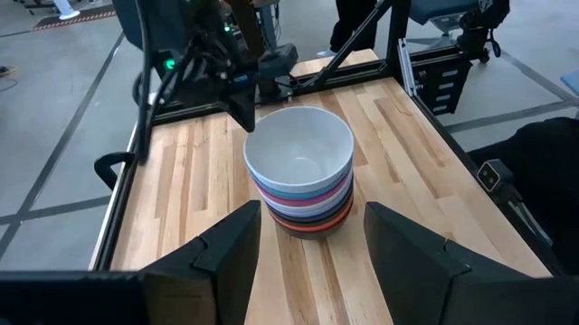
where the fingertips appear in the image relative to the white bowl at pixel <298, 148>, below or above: below
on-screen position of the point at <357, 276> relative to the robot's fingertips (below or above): below
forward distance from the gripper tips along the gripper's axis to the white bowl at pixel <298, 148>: 35.7 cm
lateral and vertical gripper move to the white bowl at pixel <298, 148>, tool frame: 0.1 cm right and 8.1 cm down
